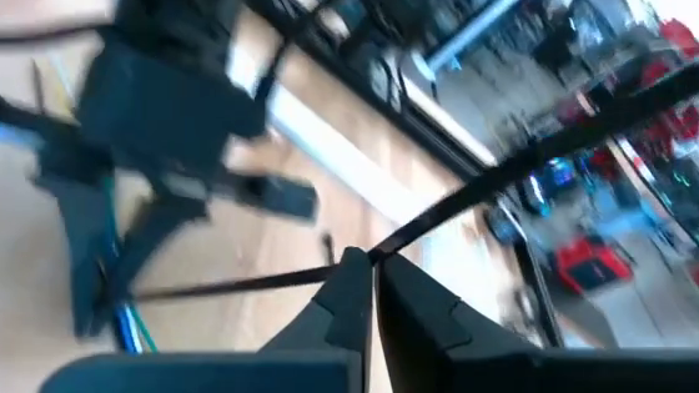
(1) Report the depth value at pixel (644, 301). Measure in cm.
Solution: 311.5 centimeters
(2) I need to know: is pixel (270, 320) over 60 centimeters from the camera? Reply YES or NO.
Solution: NO
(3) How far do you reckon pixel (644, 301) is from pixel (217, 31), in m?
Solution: 3.815 meters
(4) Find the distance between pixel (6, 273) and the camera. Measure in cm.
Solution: 18.3 centimeters
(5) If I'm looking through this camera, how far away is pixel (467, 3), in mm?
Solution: 3138 millimeters
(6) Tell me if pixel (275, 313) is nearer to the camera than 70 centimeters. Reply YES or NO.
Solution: YES
